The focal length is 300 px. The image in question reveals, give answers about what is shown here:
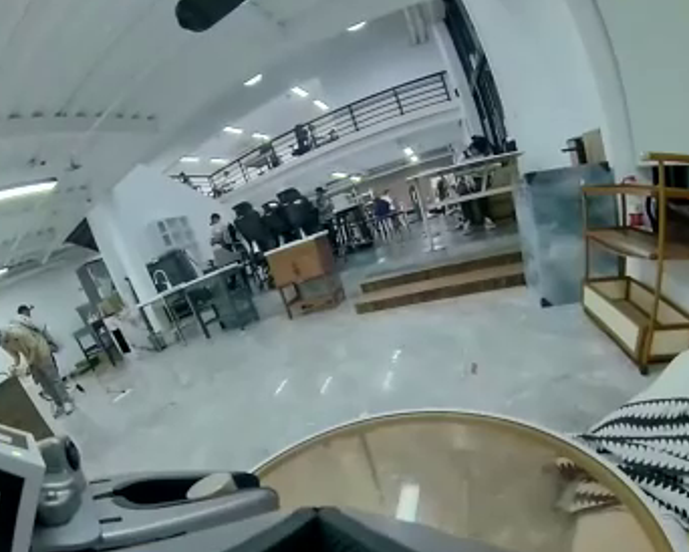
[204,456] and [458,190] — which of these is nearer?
[204,456]

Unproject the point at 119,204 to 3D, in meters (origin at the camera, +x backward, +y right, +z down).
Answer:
(-3.933, -3.217, -1.206)

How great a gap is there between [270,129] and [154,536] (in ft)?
18.19

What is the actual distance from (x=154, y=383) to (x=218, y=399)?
1.24 m

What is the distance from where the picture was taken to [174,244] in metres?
4.41

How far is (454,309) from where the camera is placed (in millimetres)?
2072

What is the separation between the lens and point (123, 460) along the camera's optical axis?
127.7 centimetres

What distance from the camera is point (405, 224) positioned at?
190.93 inches

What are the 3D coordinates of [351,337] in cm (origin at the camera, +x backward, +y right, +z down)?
(-212.2, 5.2, 42.8)

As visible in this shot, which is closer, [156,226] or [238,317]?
[238,317]

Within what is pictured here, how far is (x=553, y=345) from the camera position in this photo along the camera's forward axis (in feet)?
4.17

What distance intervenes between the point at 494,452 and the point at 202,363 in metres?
2.75

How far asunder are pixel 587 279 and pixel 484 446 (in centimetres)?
152.3

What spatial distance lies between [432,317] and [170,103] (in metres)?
3.54

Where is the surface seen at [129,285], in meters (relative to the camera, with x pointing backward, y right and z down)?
(-4.159, -3.291, -0.007)

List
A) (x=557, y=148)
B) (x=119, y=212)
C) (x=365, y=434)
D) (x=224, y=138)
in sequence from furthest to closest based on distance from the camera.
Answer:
(x=224, y=138)
(x=119, y=212)
(x=557, y=148)
(x=365, y=434)

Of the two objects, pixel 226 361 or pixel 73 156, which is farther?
pixel 73 156

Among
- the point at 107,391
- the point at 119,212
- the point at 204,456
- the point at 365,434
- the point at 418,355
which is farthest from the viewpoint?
the point at 119,212

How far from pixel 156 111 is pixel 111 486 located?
4.12 meters

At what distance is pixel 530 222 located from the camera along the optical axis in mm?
1717

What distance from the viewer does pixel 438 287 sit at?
2394 mm

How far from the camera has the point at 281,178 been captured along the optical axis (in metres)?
4.98

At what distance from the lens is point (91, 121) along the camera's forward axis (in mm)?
2504
